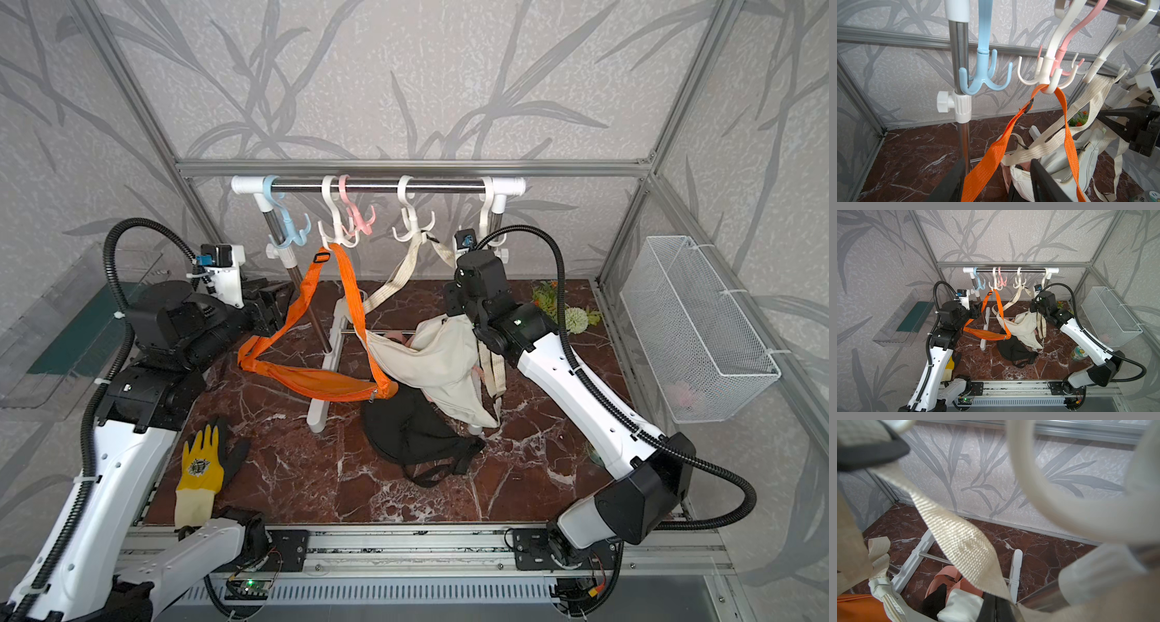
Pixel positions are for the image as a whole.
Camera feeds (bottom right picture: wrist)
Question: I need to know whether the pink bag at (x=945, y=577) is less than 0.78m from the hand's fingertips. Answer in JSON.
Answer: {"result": true}

